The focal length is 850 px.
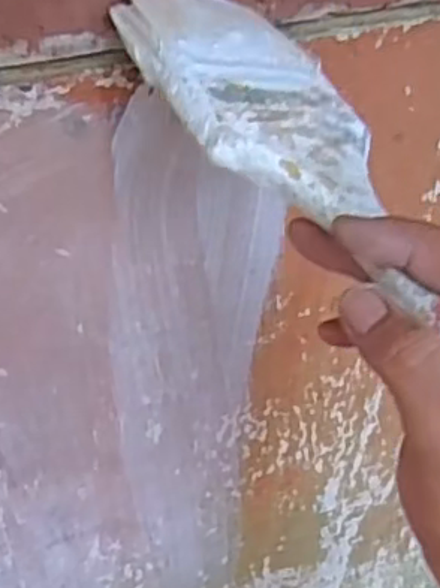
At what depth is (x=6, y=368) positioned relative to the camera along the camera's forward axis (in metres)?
0.393

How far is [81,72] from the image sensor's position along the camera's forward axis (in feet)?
1.125

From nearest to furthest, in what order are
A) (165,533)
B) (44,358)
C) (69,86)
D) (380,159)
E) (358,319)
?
(358,319), (69,86), (44,358), (380,159), (165,533)

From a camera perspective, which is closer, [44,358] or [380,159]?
[44,358]

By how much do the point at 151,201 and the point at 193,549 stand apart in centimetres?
25.4

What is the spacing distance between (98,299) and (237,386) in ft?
0.380

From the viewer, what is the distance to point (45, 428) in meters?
0.423

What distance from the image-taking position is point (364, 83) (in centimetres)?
41.4

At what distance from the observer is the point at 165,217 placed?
397 millimetres

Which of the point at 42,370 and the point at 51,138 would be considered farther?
the point at 42,370

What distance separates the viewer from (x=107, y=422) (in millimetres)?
442

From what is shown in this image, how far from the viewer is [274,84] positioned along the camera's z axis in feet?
1.034

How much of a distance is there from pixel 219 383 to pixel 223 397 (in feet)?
0.040

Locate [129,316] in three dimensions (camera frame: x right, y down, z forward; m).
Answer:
(-0.044, 0.011, 0.415)

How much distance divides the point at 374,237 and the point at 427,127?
21.3 centimetres

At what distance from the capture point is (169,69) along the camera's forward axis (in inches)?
11.85

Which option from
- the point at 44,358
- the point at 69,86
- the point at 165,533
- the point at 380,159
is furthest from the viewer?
the point at 165,533

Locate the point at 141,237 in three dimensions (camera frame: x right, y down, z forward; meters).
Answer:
(-0.036, -0.026, 0.396)

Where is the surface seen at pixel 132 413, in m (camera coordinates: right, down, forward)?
(-0.046, 0.064, 0.450)

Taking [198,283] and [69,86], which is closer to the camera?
[69,86]

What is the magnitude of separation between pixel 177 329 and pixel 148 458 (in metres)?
0.084

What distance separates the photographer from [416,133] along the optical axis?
0.449 metres

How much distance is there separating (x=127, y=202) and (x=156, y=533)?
0.225 meters
